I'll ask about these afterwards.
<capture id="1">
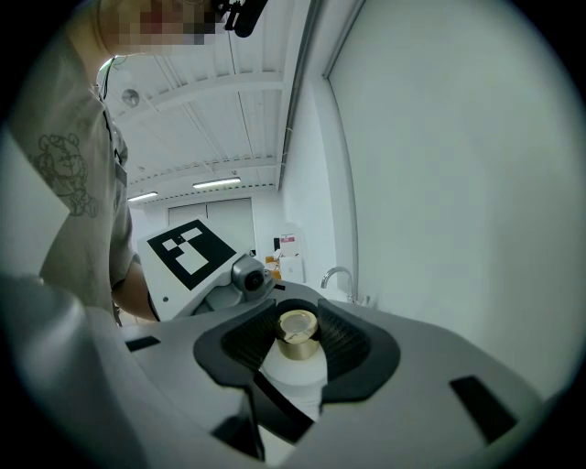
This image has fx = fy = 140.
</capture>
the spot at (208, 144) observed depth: 205 centimeters
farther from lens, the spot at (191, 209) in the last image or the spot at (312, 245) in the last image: the spot at (191, 209) in the last image
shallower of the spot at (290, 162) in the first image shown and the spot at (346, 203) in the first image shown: the spot at (346, 203) in the first image shown
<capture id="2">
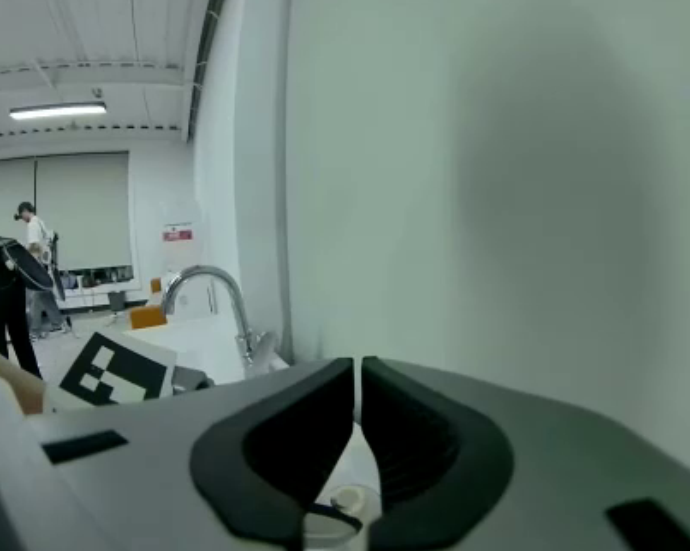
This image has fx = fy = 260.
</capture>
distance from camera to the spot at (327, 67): 49 centimeters
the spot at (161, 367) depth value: 14 centimeters
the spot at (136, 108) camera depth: 270 centimeters
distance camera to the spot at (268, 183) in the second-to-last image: 478 centimeters
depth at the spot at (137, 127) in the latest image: 333 centimeters
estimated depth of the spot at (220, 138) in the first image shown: 198 centimeters
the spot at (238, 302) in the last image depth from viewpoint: 48 centimeters
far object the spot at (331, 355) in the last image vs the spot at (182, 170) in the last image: the spot at (182, 170) in the last image
